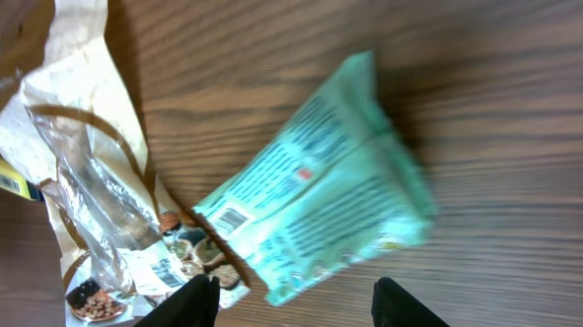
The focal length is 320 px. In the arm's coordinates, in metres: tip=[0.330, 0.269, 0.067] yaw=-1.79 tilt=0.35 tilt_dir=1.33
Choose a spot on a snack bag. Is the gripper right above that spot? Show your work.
Snack bag: at (324, 206)
Going straight down, the gripper lands at: (334, 216)
Offset right in the picture ≈ -0.005 m
Offset up in the picture ≈ 0.003 m
Picture right, in the arm's axes = (cos(yaw), sin(yaw)) = (cos(-1.79), sin(-1.79)) = (-0.217, -0.976)
Picture up, in the arm's axes = (-sin(yaw), cos(yaw)) = (0.976, -0.217)
Move = offset right · picture right + offset up · picture up = -0.005 · (-0.217, -0.976) + 0.003 · (0.976, -0.217) = (0.004, 0.004) m
Goal = tip + move = (0.330, 0.269) + (0.004, 0.004) = (0.334, 0.273) m
Length of the move = √(0.004² + 0.004²) = 0.006 m
Lined up (within 0.02 m)? 0.006 < 0.02, so yes
